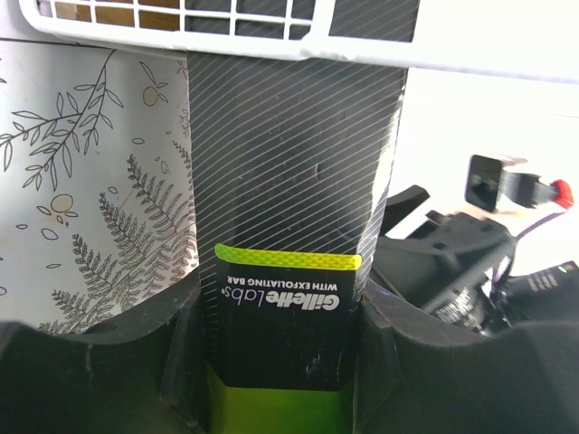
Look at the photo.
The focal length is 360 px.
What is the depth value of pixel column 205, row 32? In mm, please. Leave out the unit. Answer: 78
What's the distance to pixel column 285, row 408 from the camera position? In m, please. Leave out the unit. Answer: 0.100
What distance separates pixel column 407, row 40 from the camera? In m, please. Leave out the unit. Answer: 0.073
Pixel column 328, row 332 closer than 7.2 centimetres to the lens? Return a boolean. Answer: False
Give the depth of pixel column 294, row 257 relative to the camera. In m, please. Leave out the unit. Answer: 0.088
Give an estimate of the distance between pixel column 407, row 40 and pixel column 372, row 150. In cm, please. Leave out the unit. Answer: 2.4
